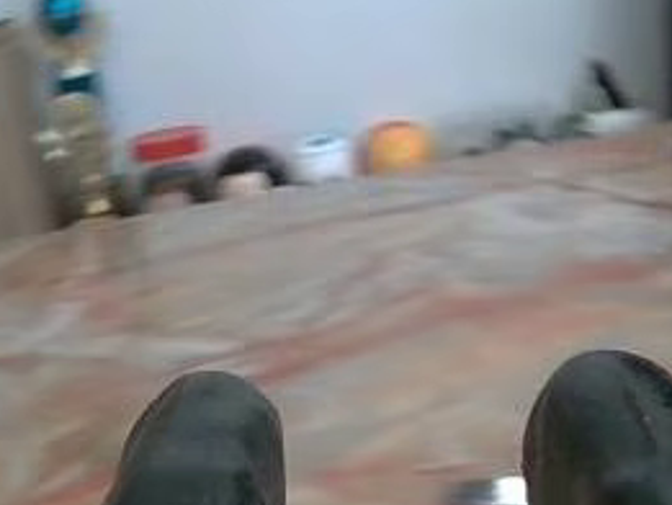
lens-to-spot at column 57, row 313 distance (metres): 0.71
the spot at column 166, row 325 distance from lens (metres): 0.64
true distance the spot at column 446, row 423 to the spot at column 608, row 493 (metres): 0.38
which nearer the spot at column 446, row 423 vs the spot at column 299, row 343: spot at column 446, row 423
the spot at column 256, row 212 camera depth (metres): 0.87
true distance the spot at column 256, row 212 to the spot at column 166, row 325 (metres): 0.25
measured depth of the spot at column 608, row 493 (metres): 0.08
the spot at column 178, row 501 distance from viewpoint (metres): 0.07
